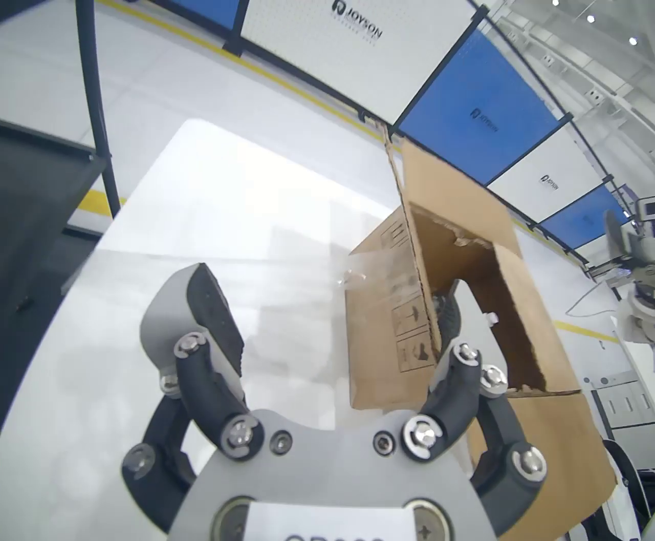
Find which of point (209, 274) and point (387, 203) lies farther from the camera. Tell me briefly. Given point (209, 274) and point (387, 203), the farther one from the lens is point (387, 203).
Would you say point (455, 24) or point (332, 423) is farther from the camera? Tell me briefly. Measured from the camera, the farther of point (455, 24) and point (332, 423) is point (455, 24).
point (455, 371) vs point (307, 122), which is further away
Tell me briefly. Between point (455, 371) and point (307, 122), the one lying at greater depth is point (307, 122).
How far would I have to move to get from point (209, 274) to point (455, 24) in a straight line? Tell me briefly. Point (209, 274) and point (455, 24) sit about 252 cm from each other.
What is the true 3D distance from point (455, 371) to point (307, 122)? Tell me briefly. Taking depth into account, point (455, 371) and point (307, 122) are 208 cm apart.
